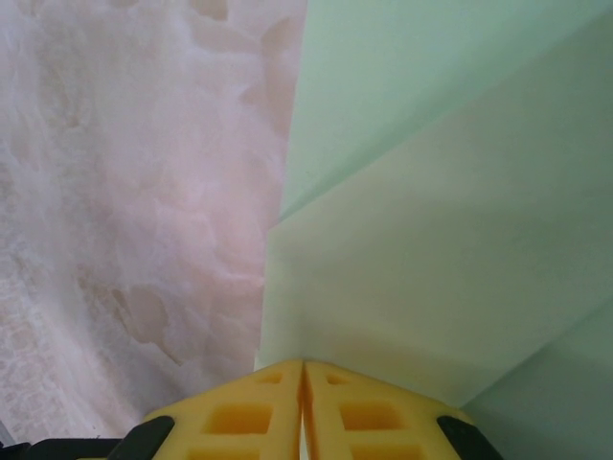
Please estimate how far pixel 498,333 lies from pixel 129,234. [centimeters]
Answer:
roughly 11.6 cm
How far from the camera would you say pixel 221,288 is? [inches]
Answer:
roughly 4.1 in
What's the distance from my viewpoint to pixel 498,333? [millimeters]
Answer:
roughly 61 mm
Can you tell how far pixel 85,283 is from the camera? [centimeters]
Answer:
roughly 16.7 cm
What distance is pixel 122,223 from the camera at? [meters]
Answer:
roughly 0.131 m
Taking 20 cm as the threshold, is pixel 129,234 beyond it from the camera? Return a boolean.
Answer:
false
